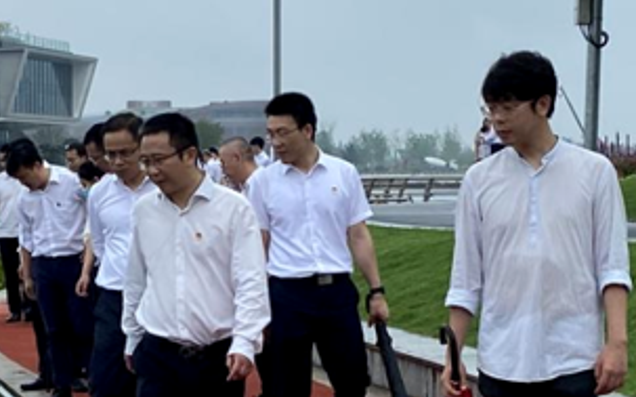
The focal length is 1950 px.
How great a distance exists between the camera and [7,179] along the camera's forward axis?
18696 mm

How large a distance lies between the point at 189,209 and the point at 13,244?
11426 millimetres

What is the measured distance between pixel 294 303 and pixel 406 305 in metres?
9.04

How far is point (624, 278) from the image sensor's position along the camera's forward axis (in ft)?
20.4

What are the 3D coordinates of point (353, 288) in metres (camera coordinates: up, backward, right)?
(-0.42, -9.16, 0.17)

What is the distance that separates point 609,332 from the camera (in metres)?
6.11

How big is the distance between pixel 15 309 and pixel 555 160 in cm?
1426

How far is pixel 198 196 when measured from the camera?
7.05 m

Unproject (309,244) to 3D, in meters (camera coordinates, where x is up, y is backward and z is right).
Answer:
(-0.21, -8.93, -0.04)

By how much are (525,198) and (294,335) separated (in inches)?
113

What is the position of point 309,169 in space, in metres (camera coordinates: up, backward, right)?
(0.14, -9.12, -0.04)

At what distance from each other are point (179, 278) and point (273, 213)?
2.08 meters

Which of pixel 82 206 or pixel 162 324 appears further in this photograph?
pixel 82 206

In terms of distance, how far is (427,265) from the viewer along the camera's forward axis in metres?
20.5

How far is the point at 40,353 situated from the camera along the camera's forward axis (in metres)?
13.6

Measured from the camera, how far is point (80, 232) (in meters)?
12.3

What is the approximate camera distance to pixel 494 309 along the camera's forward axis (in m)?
6.33

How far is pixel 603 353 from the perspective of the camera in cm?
618

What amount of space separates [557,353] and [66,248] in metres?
6.59
